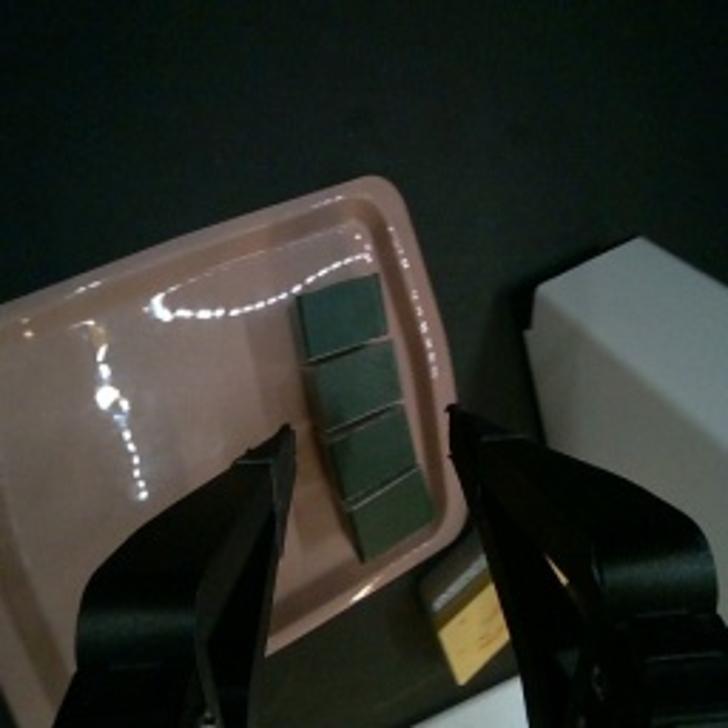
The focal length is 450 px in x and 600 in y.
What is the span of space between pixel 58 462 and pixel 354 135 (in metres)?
0.177

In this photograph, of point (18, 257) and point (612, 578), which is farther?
point (18, 257)

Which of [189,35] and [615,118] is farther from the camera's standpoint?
[615,118]

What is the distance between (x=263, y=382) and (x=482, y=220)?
5.30 inches

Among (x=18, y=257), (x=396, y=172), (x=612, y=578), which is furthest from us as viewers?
(x=396, y=172)

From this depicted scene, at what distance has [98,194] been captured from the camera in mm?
193

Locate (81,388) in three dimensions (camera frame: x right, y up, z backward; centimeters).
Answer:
(-12.4, -0.7, -19.2)

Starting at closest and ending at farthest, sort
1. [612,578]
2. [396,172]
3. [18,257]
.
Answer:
[612,578] → [18,257] → [396,172]

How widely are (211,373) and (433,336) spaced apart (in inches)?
4.32

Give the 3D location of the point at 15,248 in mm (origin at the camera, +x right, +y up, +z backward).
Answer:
(-147, 37, -186)

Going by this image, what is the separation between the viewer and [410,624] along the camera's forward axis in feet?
0.776

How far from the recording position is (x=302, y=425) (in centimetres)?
21.8

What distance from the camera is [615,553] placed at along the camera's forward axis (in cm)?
7.3

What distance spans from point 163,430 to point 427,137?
172 millimetres

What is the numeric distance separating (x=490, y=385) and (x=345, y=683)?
5.56 inches

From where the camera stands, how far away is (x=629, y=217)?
276 mm

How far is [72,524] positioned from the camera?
193mm

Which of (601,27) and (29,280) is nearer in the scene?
(29,280)

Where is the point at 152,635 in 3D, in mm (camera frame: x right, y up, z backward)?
(-33, -31, -69)

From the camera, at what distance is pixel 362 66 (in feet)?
0.740

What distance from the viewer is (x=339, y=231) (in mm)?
222

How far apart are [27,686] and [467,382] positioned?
224 millimetres

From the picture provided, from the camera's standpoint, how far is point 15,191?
18.5 cm
